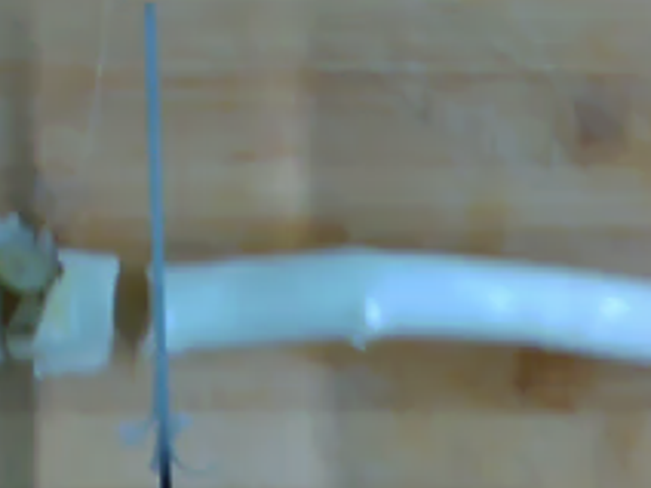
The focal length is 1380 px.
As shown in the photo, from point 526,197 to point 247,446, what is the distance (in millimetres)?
88

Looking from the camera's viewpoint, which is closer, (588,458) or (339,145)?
(339,145)

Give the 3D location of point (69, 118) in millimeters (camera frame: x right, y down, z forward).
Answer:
(-59, -29, 315)

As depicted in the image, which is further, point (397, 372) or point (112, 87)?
point (397, 372)

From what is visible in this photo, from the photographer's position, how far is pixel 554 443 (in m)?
0.344

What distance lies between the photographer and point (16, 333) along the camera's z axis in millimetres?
313

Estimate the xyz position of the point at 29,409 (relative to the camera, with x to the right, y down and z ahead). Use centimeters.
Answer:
(-7.0, 3.9, 32.5)

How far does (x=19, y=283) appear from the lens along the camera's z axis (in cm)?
31.1

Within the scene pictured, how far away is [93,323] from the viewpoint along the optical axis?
1.005 feet

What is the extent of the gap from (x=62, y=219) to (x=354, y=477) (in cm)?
9.3

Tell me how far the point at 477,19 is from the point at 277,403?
0.102 meters

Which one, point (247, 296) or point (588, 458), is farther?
point (588, 458)

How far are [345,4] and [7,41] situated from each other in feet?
0.257

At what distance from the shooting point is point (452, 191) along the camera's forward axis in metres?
0.329

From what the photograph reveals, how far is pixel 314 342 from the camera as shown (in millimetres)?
331

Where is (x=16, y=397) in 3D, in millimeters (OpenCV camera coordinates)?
(-73, 36, 324)

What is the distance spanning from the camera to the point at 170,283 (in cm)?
31.1

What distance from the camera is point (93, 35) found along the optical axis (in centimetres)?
31.3

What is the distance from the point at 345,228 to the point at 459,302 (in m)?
0.031

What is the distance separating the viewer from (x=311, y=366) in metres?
0.332
